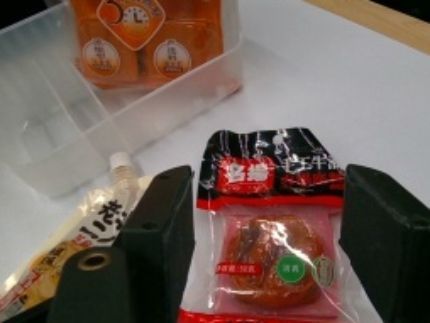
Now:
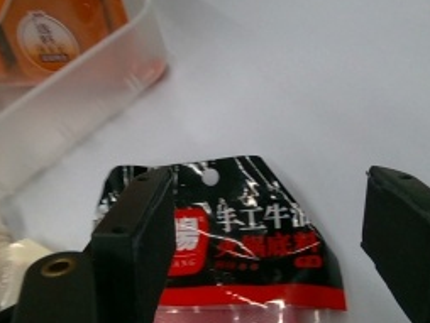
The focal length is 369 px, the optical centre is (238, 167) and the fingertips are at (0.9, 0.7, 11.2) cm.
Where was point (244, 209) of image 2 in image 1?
[299, 158]
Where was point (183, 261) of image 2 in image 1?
[258, 185]
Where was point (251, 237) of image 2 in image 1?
[302, 174]
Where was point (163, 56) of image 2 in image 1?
[240, 78]
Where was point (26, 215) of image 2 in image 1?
[143, 165]
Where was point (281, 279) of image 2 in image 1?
[321, 195]
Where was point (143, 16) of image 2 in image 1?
[235, 49]
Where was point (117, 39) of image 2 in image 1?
[217, 61]
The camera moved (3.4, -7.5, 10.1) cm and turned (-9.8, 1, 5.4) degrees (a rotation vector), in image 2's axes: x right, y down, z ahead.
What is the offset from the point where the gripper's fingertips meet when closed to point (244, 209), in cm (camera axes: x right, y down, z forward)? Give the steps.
Same point in image 1: (299, 158)
Lens distortion: small
Without the rotation = (299, 158) rotated by (9.8, -1, -5.4) degrees = (289, 89)
Shift in y = 89 - 209 = -120 px
Pixels from centre = 89 - 167 = -78 px
Depth = (focal length * move down - pixels from centre * move ahead) / shift = (369 * (-7.5) - (-78) * 10.1) / (-120) = (-2767.5 - (-787.8)) / (-120) = -1979.7 / (-120) = 16.5 cm
Right of the camera = (x - centre x) * depth / focal length = (244 - 238) * 16.5 / 369 = 0.3 cm
Down from the camera = (y - centre y) * depth / focal length = (209 - 167) * 16.5 / 369 = 1.9 cm
Offset = (right, down, depth) - fingertips = (0.3, 1.9, 16.5) - (0.9, 0.7, 11.2) = (-0.6, 1.2, 5.3) cm
Would the fingertips close on that exact spot? no
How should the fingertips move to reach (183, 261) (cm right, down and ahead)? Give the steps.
Same point in image 1: (258, 185)
Lens distortion: small
Without the rotation = (258, 185) rotated by (9.8, -1, -5.4) degrees = (250, 120)
Shift in y = 120 - 261 = -141 px
Pixels from centre = 120 - 167 = -47 px
Depth = (focal length * move down - pixels from centre * move ahead) / shift = (369 * (-7.5) - (-47) * 10.1) / (-141) = (-2767.5 - (-474.7)) / (-141) = -2292.8 / (-141) = 16.3 cm
Right of the camera = (x - centre x) * depth / focal length = (183 - 238) * 16.3 / 369 = -2.4 cm
Down from the camera = (y - centre y) * depth / focal length = (261 - 167) * 16.3 / 369 = 4.2 cm
Offset = (right, down, depth) - fingertips = (-2.4, 4.2, 16.3) - (0.9, 0.7, 11.2) = (-3.3, 3.5, 5.1) cm
Would the fingertips close on that exact spot? no
